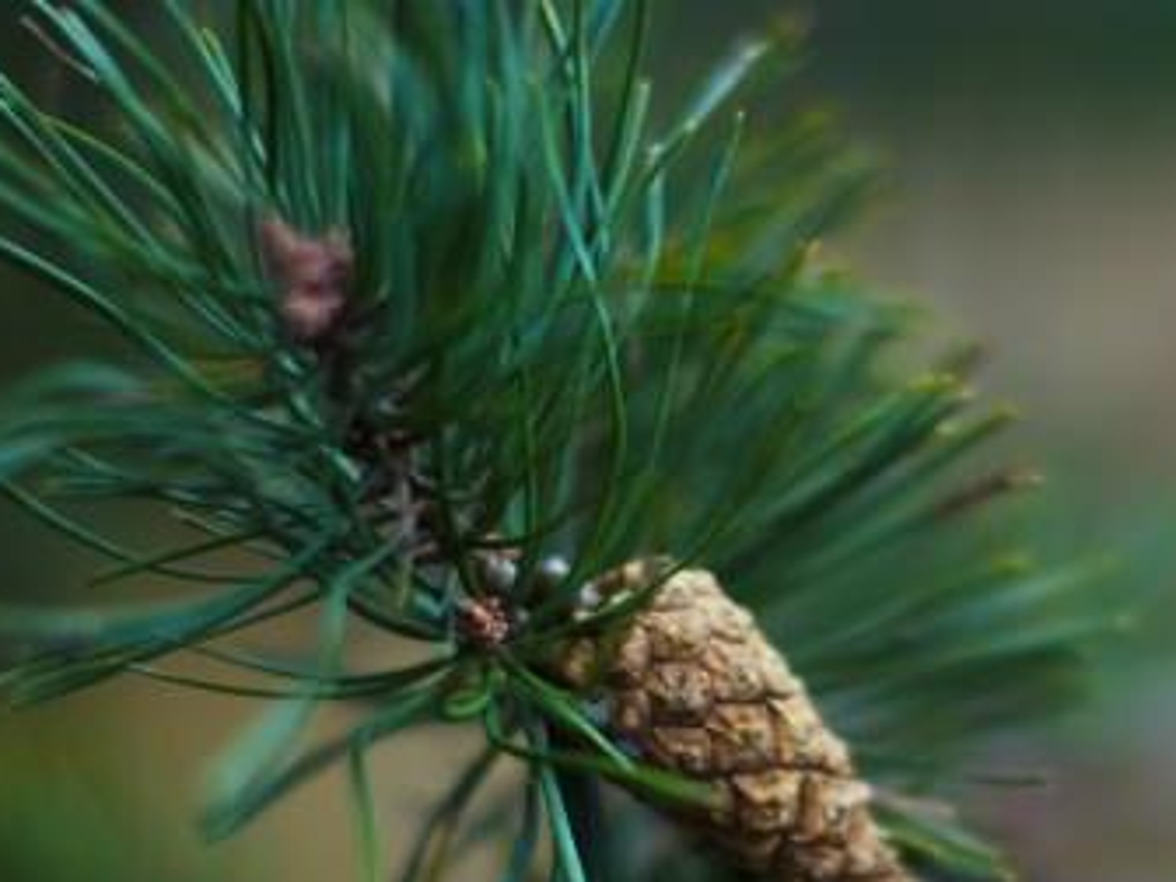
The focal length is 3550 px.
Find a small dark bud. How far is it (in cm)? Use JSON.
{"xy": [306, 278], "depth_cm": 30.5}
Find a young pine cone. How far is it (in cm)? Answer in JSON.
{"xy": [750, 757], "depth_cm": 30.7}
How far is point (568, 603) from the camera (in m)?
0.306
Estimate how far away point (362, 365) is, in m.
0.308
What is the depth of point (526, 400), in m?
0.304
